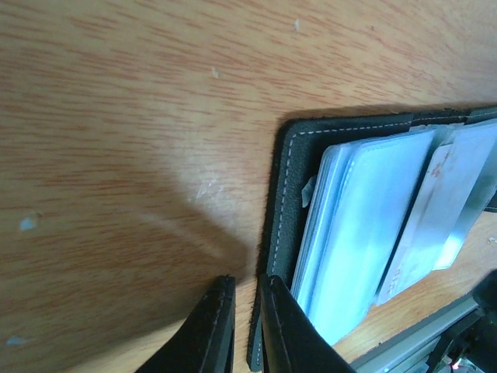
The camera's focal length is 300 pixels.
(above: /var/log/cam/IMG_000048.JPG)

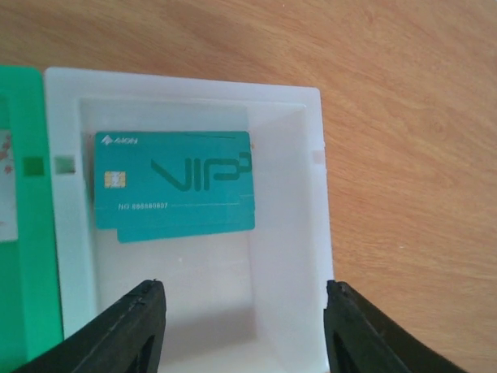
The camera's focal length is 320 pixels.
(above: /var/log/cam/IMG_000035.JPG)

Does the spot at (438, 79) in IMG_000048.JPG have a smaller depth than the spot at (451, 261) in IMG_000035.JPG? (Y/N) Y
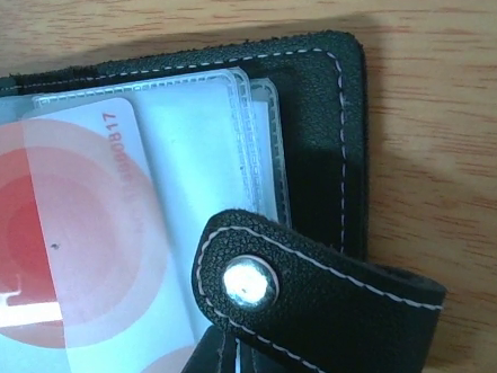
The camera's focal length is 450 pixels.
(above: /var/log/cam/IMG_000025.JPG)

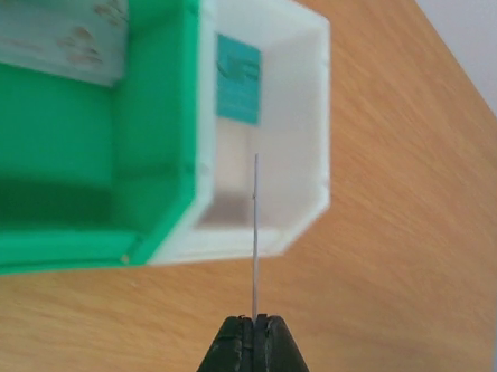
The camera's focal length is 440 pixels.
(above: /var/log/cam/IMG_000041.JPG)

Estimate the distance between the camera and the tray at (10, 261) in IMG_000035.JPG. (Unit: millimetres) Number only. 165
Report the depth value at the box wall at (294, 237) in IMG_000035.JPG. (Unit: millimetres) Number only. 173
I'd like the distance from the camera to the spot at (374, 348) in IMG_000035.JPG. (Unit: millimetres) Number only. 63
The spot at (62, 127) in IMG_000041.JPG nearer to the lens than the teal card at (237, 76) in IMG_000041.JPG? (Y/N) Y
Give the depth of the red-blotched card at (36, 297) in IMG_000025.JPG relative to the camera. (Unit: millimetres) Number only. 101
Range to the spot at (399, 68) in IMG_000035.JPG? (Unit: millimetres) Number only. 297
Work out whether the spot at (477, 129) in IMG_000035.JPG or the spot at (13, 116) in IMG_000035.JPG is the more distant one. spot at (477, 129) in IMG_000035.JPG
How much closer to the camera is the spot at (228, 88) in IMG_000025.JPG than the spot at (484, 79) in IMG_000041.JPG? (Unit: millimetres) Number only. 653
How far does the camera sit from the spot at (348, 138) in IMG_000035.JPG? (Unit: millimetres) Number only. 270
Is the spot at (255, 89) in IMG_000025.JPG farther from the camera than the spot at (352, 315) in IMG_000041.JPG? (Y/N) N
